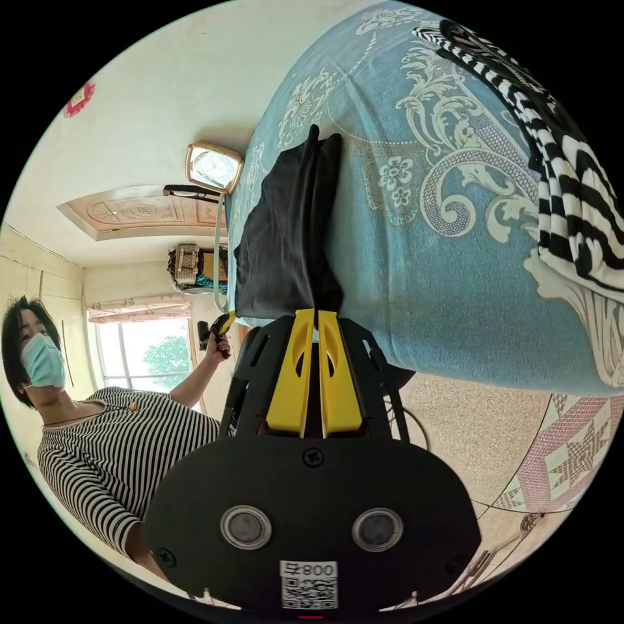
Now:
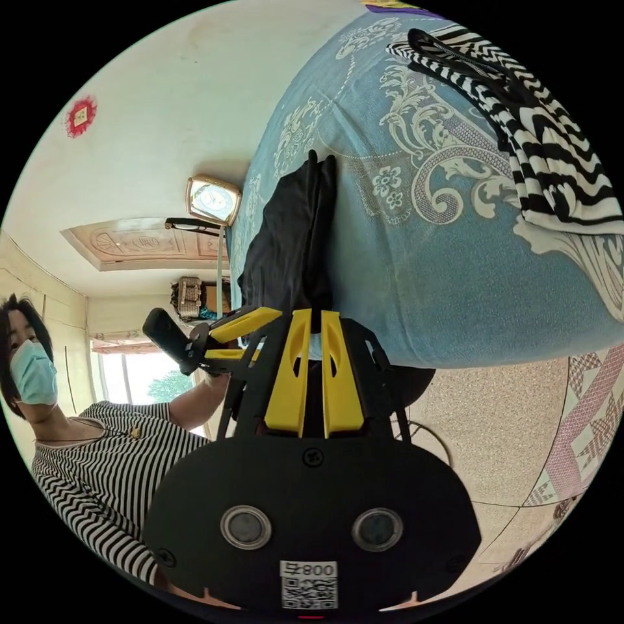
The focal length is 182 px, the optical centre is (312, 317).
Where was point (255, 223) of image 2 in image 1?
[254, 194]
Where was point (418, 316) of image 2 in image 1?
[405, 327]
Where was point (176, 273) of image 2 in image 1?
[174, 240]
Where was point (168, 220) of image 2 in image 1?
[166, 187]
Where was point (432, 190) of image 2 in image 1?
[444, 195]
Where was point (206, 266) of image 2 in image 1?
[204, 232]
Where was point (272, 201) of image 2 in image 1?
[270, 175]
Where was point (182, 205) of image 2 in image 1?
[182, 171]
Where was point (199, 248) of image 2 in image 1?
[197, 215]
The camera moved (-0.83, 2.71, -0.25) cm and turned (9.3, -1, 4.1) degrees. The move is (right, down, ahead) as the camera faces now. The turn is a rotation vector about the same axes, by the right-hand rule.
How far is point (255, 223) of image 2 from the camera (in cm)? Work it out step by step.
In image 1: (254, 194)
Lens distortion: too large to triangulate
Depth by eye ≈ 71.3 cm
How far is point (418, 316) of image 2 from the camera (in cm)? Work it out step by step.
In image 1: (405, 327)
Lens distortion: too large to triangulate
Depth by eye ≈ 14.5 cm
